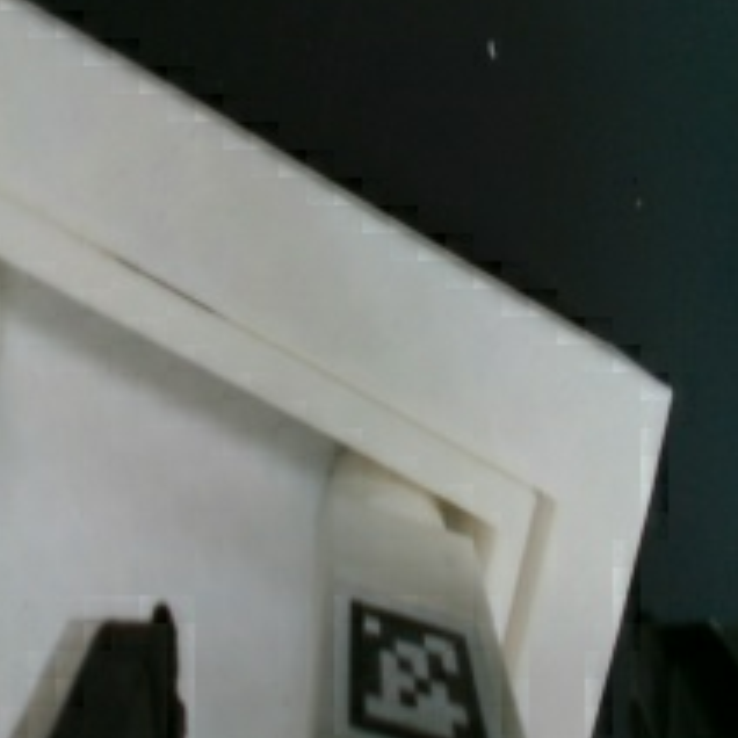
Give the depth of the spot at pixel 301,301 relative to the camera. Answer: That's 11.3 centimetres.
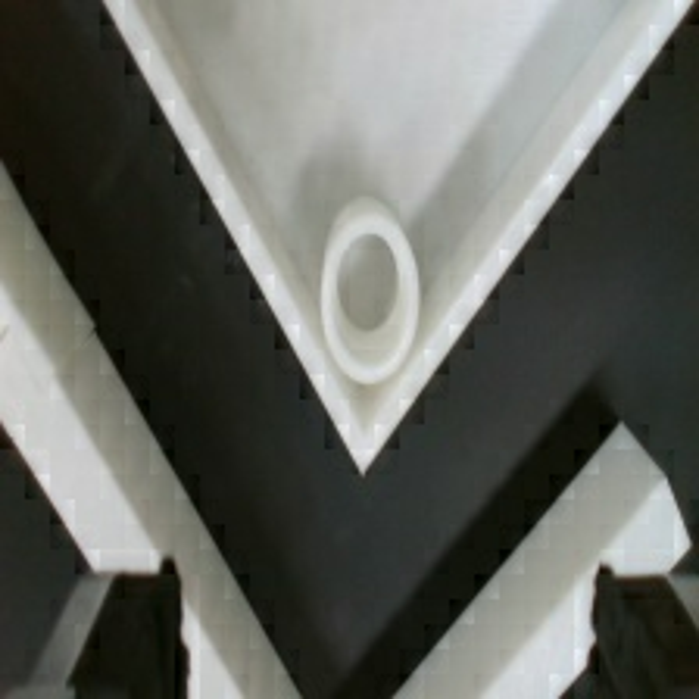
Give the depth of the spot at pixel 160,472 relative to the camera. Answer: That's 19.4 centimetres.
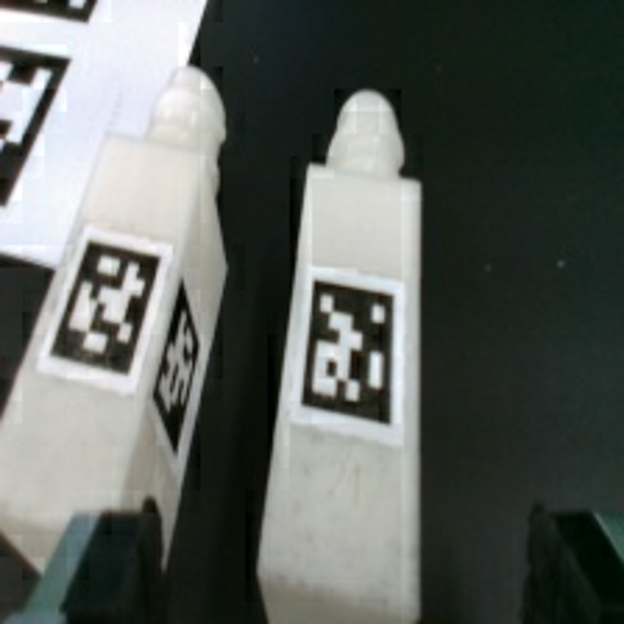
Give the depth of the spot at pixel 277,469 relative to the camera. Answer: That's 8.9 centimetres.
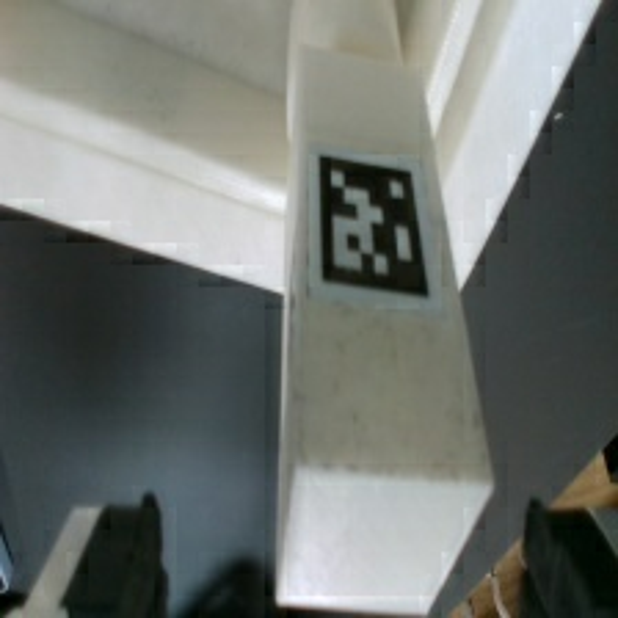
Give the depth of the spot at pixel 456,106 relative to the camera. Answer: That's 12.2 centimetres.
